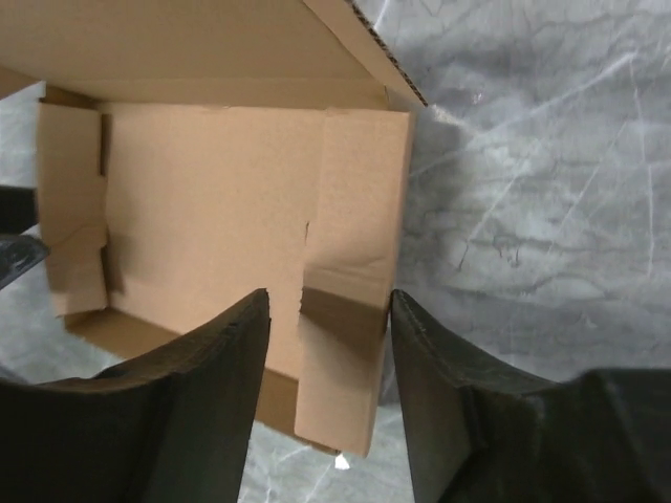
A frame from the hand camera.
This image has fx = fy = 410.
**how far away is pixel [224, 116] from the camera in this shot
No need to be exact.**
20 centimeters

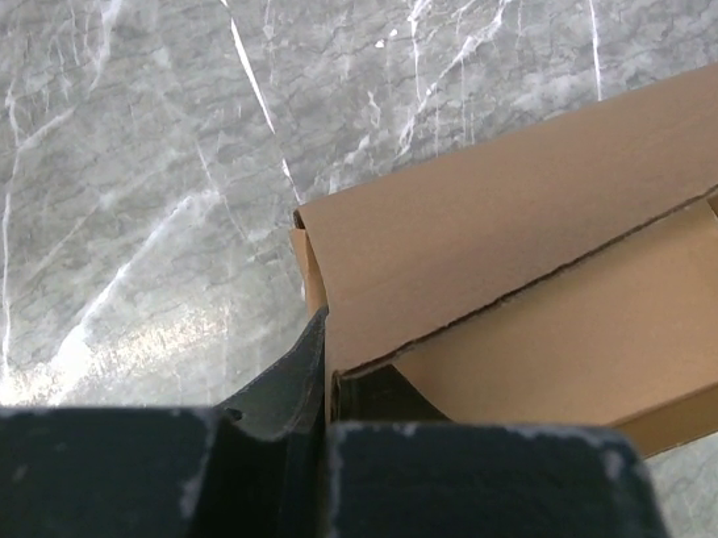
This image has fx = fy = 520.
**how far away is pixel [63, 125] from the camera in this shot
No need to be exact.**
24 centimeters

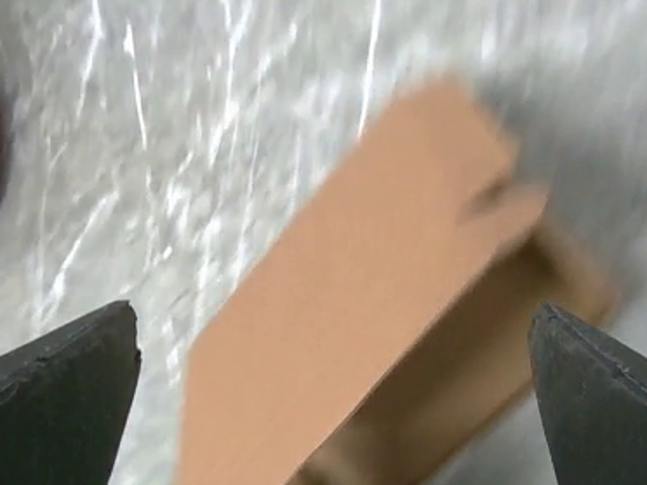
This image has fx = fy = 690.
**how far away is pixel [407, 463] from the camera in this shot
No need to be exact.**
34 centimeters

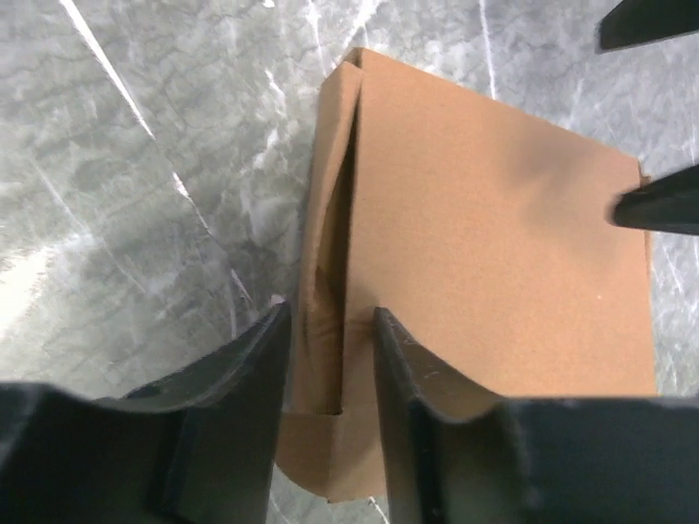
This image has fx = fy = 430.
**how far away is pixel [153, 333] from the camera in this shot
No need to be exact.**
15 centimeters

